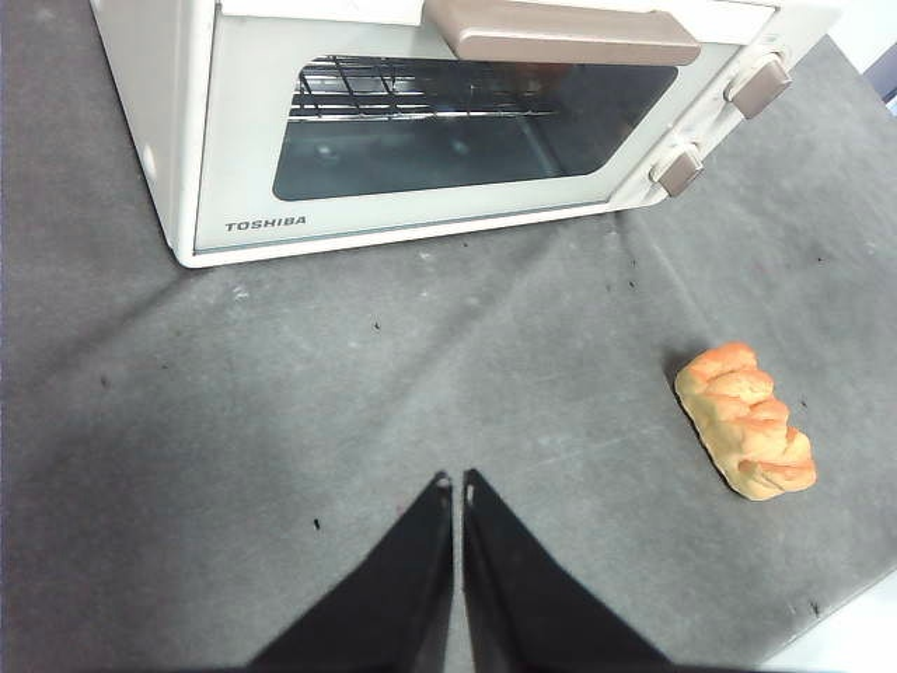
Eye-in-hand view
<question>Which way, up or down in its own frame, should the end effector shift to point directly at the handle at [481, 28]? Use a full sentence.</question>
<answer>For pointing at the handle at [481, 28], the required vertical shift in the end effector's frame is up.</answer>
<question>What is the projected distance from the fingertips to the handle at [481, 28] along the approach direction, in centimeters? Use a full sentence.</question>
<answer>The axial distance from the jaws to the handle at [481, 28] is 14.0 centimeters.</answer>
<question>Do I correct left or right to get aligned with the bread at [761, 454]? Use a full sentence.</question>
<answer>To reach the bread at [761, 454], the hand has to go right.</answer>
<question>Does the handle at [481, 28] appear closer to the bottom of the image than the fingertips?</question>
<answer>No.</answer>
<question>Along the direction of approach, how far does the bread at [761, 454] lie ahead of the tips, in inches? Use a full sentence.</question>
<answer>Looking down the gripper's axis, the fingertips are behind the bread at [761, 454] by 9.6 inches.</answer>
